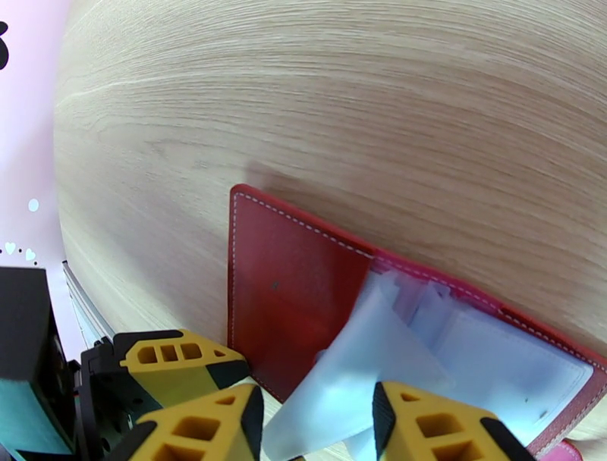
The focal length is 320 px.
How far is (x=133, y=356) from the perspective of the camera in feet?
0.413

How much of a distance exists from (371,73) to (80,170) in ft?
0.996

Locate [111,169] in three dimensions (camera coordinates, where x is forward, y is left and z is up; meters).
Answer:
(0.197, 0.150, 0.051)

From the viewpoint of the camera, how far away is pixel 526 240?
74 mm

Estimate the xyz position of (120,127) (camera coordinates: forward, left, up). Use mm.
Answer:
(175, 131, 75)

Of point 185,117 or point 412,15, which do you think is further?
point 185,117

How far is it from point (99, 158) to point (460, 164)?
25.6 cm

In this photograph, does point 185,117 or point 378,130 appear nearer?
point 378,130

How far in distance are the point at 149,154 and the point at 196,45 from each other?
7.1cm

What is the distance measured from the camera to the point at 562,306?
0.071 meters

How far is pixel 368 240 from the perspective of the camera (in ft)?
0.335

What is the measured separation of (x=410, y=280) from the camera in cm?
8.9

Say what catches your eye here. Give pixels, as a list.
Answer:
- clear sleeve (356, 365)

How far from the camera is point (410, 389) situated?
3.13 inches

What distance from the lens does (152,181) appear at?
0.165 metres

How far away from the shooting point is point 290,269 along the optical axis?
0.114 meters

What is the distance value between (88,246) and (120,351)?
22.7 cm

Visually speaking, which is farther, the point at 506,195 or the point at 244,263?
the point at 244,263
